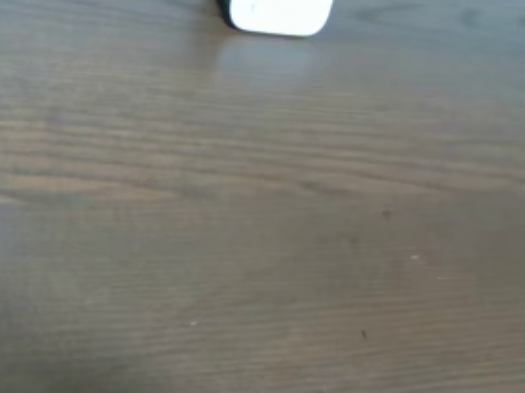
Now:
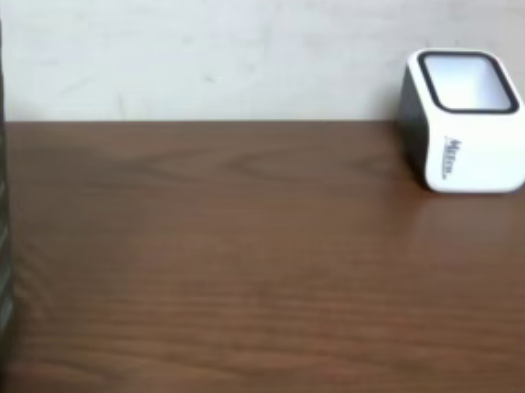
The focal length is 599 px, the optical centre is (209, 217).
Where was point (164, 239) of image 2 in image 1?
out of view
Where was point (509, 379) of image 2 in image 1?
[284, 205]
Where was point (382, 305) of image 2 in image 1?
[174, 135]
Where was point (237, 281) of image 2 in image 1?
[23, 106]
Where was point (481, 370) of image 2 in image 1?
[260, 196]
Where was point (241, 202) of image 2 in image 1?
[34, 24]
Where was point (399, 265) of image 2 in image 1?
[195, 98]
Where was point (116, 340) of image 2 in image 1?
out of view
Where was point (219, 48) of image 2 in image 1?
out of view
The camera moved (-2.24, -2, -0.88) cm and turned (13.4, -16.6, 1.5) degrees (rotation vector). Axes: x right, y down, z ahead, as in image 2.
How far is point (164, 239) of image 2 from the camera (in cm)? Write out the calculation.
Same point in image 1: out of view, so can't triangulate
Depth by eye ≈ 42.8 cm
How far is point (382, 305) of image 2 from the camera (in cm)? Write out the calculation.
Same point in image 1: (174, 135)
Lens distortion: small
With the camera's turn undone = (174, 135) rotated by (-13.4, 16.6, -1.5) degrees = (350, 275)
Shift in x = 350 - 382 = -32 px
Pixels from centre = 350 - 209 = 141 px
Depth = (focal length * move right - pixels from centre * move ahead) / shift = (599 * (-2.24) - 141 * (-0.88)) / (-32) = (-1341.76 - (-124.08)) / (-32) = -1217.68 / (-32) = 38.1 cm
